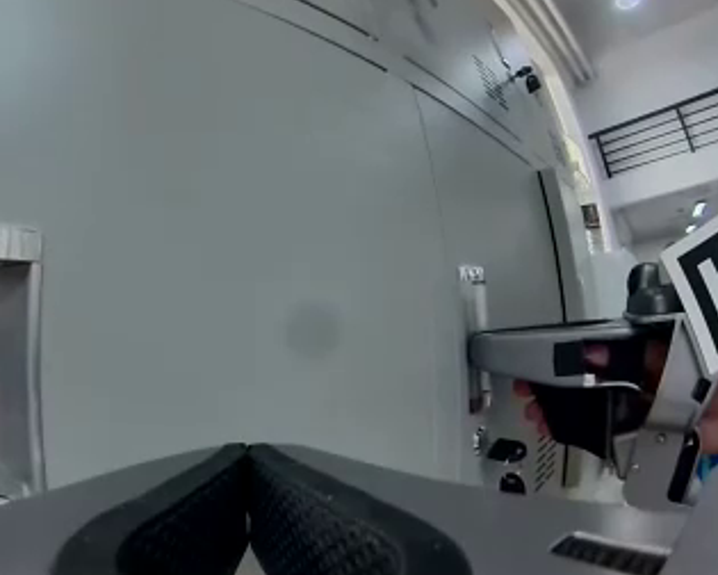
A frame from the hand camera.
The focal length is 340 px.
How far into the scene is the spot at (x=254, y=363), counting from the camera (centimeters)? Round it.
13 centimeters
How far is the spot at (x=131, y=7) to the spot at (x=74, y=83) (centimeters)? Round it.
5 centimeters
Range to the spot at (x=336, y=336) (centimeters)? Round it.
16 centimeters
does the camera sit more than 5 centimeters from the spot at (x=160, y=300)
yes
